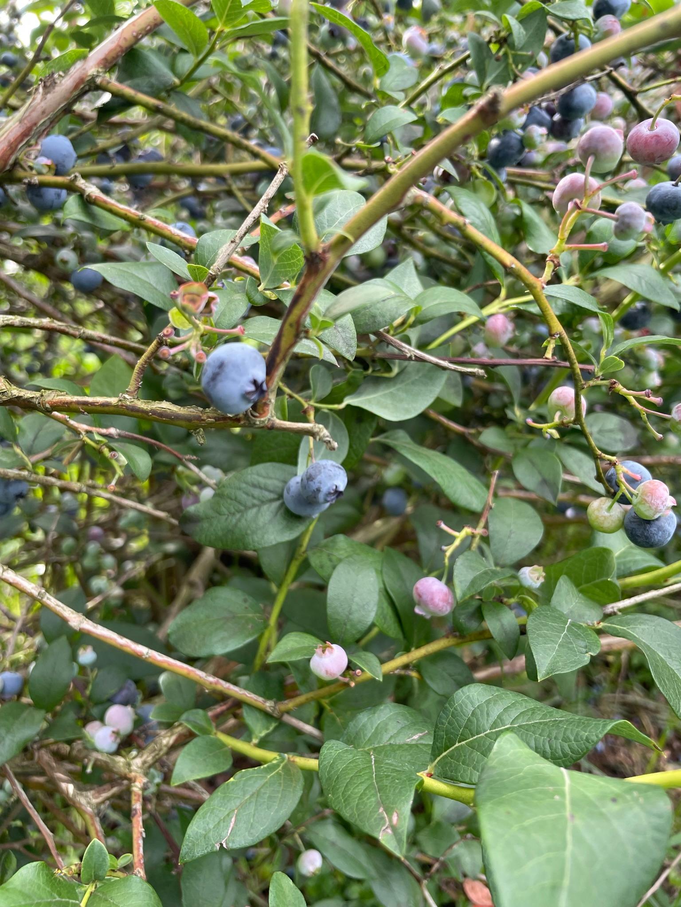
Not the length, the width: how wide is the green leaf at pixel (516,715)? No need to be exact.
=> Around 0.02 m
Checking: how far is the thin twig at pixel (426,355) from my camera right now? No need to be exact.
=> Around 0.20 m
